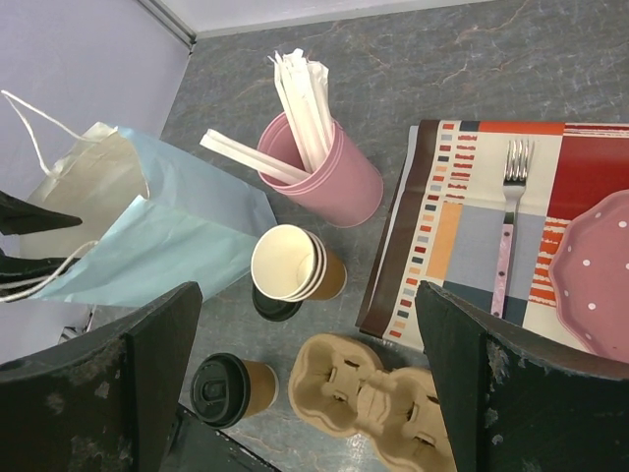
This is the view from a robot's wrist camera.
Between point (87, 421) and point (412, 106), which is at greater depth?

point (412, 106)

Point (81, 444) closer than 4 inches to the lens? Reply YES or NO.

YES

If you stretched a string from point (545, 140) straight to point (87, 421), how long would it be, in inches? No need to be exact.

20

